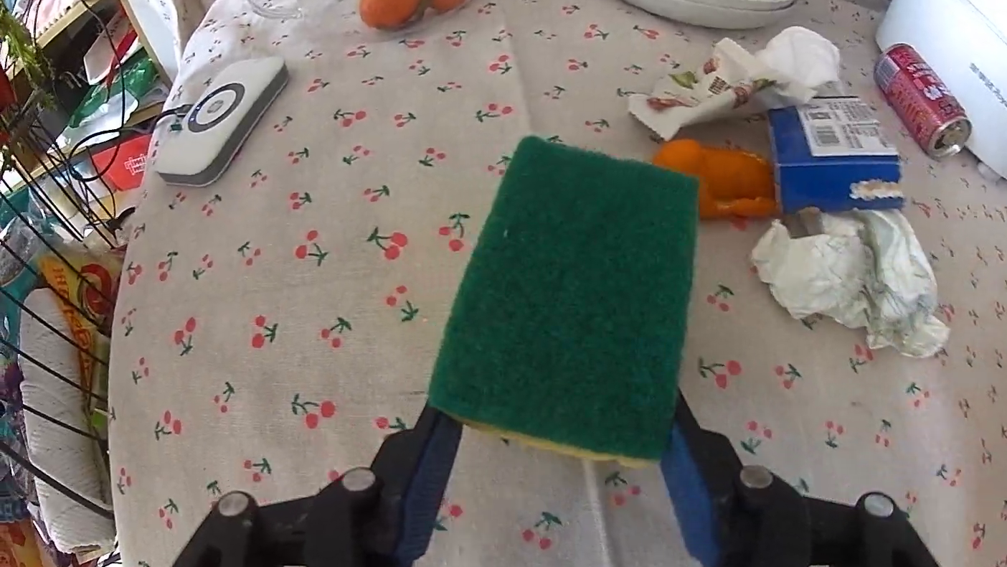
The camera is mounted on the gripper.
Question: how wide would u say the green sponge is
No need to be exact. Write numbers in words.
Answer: six centimetres

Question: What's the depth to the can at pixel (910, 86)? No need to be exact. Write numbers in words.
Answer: twenty-two centimetres

